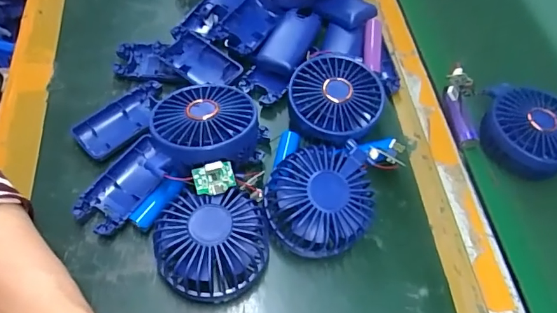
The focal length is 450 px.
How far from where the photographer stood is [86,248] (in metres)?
0.360

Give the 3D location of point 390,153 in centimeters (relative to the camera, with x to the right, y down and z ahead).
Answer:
(9.7, -0.2, 38.9)

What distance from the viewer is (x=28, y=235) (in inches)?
11.90

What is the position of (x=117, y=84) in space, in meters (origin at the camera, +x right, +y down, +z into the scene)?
(-0.164, -0.073, 0.457)

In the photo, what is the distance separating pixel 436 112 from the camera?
1.502 feet

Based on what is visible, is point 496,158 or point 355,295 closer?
point 355,295

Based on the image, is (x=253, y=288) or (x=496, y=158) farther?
(x=496, y=158)

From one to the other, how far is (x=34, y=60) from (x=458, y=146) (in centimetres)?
43.8

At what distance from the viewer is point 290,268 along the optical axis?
35.7 centimetres

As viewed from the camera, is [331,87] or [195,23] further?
[195,23]

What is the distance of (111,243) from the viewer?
36.2cm

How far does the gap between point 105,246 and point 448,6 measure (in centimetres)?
88.8

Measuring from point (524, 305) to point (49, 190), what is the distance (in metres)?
0.406

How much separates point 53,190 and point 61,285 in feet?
0.477

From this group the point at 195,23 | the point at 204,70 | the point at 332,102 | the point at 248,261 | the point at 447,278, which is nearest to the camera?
the point at 248,261

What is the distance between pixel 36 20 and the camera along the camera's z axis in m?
0.501

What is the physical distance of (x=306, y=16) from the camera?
0.492 meters

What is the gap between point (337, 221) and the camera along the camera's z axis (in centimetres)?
33.8

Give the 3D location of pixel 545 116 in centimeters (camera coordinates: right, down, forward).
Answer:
(25.0, -3.7, 41.9)

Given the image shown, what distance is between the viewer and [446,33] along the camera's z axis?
3.365ft

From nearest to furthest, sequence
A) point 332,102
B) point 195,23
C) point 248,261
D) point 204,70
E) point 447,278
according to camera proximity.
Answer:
point 248,261, point 447,278, point 332,102, point 204,70, point 195,23

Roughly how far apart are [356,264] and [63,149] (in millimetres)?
281
